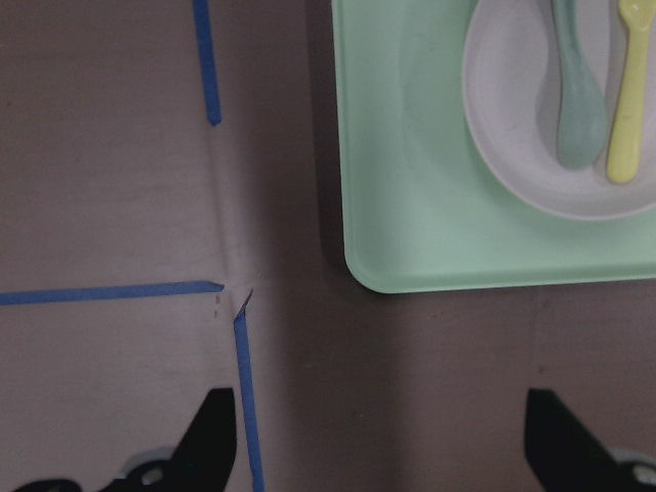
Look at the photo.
1. Is the spot at (335, 392) at a shallower depth than the spot at (36, 80)? Write 1 for yes and 0 for no.
0
2. Looking at this photo, is the spot at (394, 396) or the spot at (106, 117) farther from where the picture was taken?
the spot at (394, 396)
3. Camera-to-spot at (484, 218) range?
about 37.1 cm
